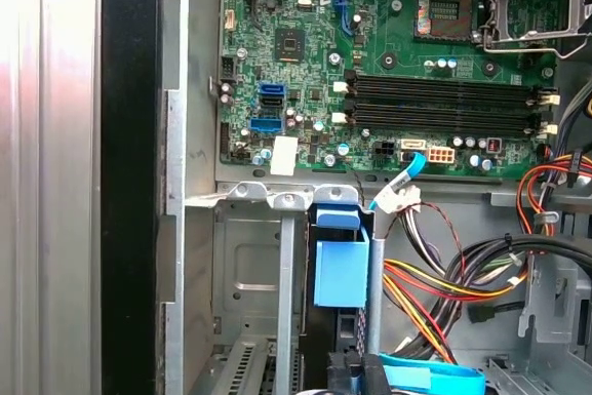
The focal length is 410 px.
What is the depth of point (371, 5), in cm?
28.7
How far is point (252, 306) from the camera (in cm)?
31.4
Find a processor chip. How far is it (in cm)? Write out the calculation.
Position in the image: (445, 4)
Edge pixels: (418, 9), (472, 13)
Size in the image = √((472 - 418)² + (13 - 9)²) = 54 px
Actual size ≈ 3.9 cm
Distance from the camera = focal length · actual size / size in the image = 410 · 3.9 / 54 = 29.6 cm
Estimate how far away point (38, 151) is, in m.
0.303
